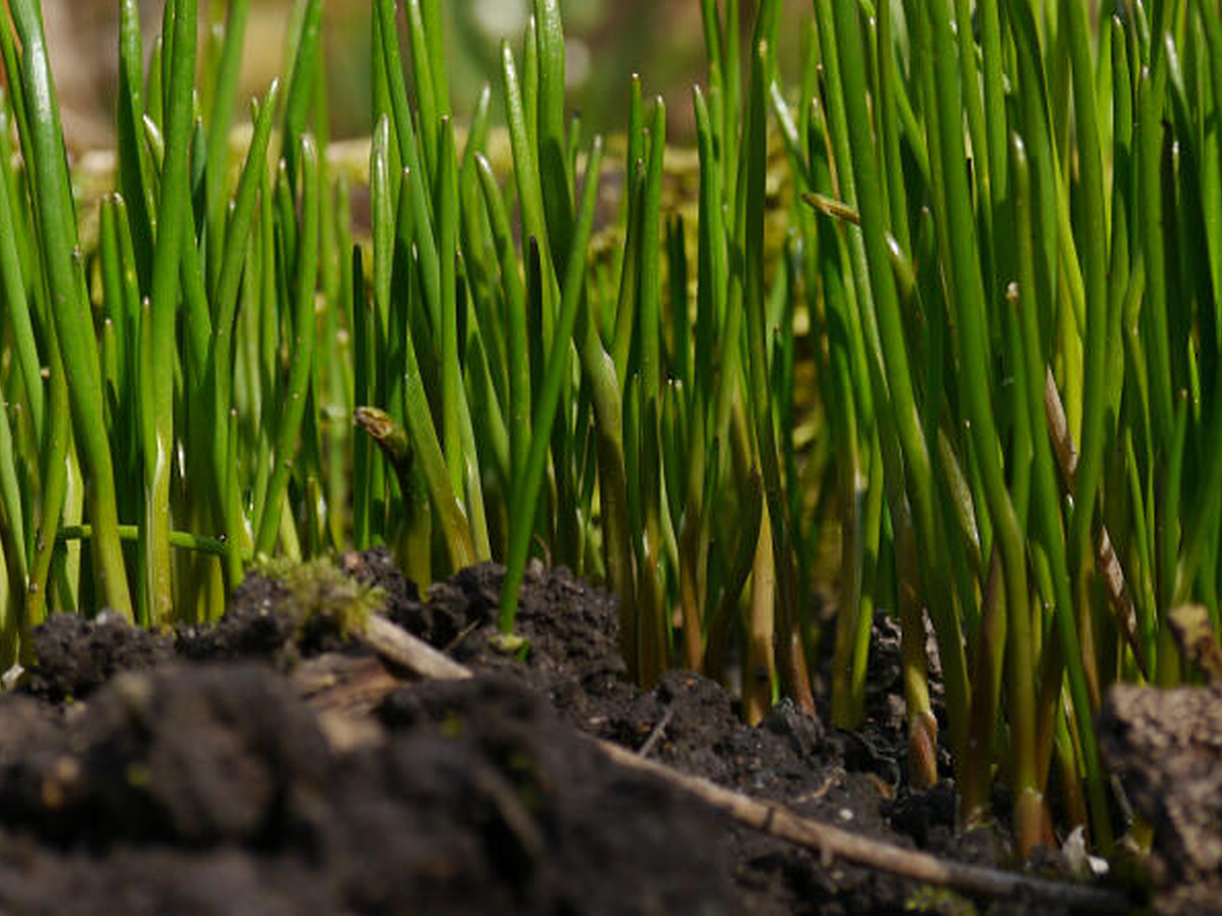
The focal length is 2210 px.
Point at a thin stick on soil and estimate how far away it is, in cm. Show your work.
Position in the image: (765, 810)
Edge pixels: (360, 639), (1124, 904)
Apparent span = √((1124 − 360)² + (904 − 639)²) = 809 px
Physical span ≈ 10.0 cm
Depth = focal length × physical span / apparent span = 2210 × 10.0 / 809 = 27.3 cm
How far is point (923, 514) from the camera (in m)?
0.302
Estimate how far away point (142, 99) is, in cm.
32.0
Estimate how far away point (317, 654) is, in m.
0.287
